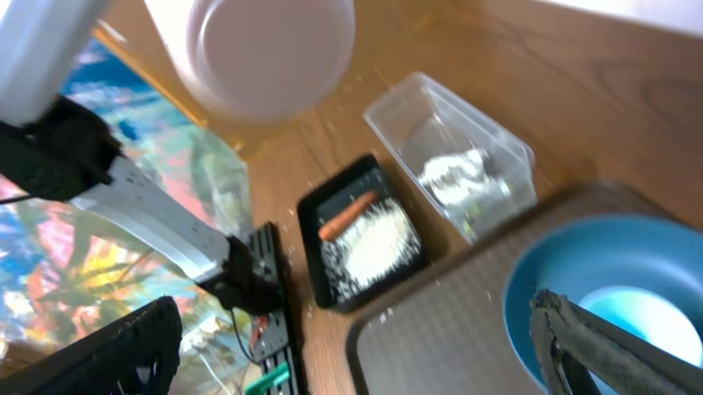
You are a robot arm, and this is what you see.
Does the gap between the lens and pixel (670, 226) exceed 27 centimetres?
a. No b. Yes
b
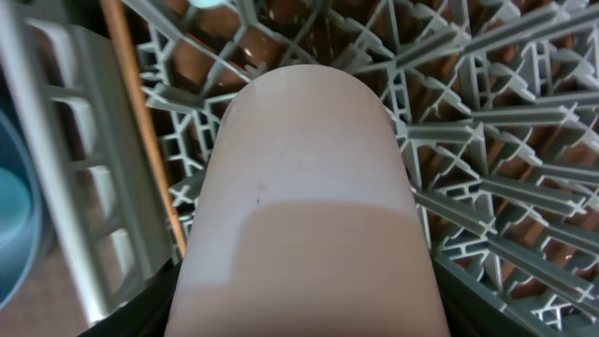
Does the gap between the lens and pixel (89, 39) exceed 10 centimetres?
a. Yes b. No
a
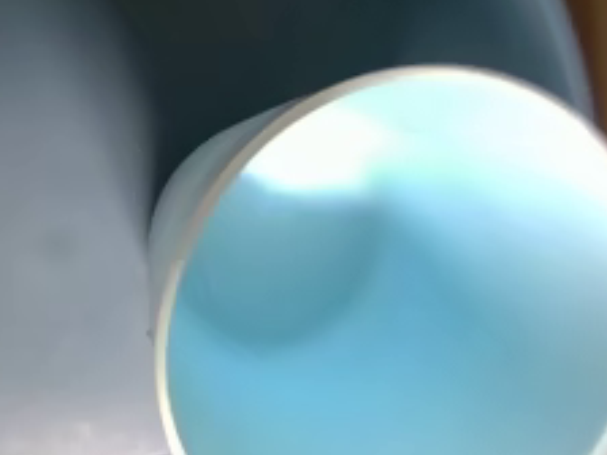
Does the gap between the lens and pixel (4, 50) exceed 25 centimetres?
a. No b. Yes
a
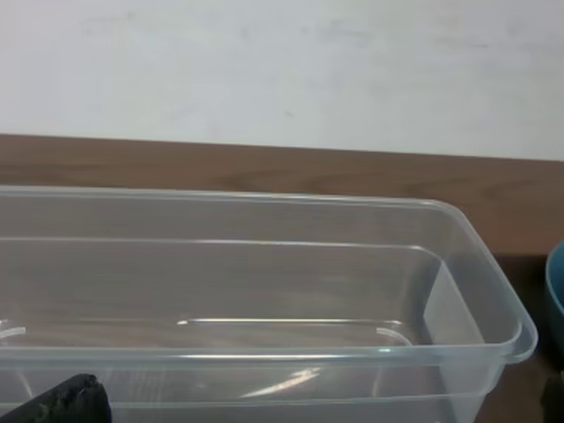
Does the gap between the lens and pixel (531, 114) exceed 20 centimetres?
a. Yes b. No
a
